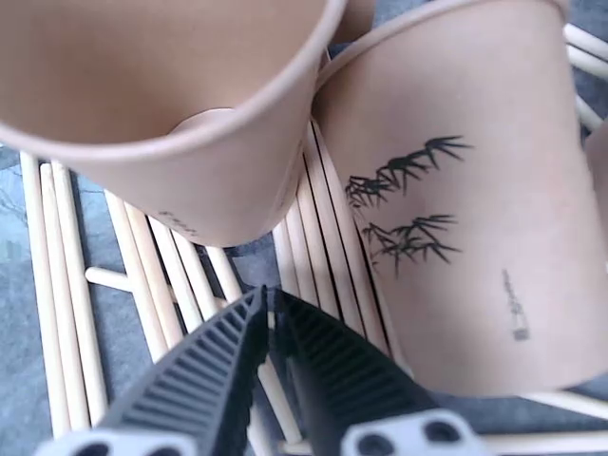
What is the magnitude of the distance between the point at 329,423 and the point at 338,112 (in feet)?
0.243

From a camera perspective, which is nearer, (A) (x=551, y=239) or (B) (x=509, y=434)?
(A) (x=551, y=239)

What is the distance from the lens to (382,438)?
6.9 centimetres

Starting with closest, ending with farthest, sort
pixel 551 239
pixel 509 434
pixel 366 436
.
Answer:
pixel 366 436 < pixel 551 239 < pixel 509 434

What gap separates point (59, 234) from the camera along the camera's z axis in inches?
6.03

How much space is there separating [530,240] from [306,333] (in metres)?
0.055

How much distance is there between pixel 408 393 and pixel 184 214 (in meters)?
0.060

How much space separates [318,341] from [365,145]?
0.049 metres

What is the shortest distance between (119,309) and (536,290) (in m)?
0.128

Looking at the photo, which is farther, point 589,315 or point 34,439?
point 34,439

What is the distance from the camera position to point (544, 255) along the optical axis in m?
0.094

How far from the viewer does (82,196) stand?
6.35 inches

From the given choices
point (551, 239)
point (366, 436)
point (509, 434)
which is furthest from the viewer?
point (509, 434)

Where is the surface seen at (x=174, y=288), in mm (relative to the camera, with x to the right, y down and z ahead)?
(-43, 20, 143)

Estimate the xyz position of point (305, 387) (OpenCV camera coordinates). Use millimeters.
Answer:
(1, 34, 92)

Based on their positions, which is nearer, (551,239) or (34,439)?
(551,239)

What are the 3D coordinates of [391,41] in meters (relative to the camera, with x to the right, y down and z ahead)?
(0.020, -0.042, 0.096)

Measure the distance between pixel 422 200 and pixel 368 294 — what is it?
0.188 ft

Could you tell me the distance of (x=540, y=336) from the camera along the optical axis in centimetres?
9.4

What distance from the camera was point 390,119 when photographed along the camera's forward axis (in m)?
0.101

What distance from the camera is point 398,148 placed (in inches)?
3.95

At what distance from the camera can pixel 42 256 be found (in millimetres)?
151

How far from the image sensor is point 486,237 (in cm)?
9.4
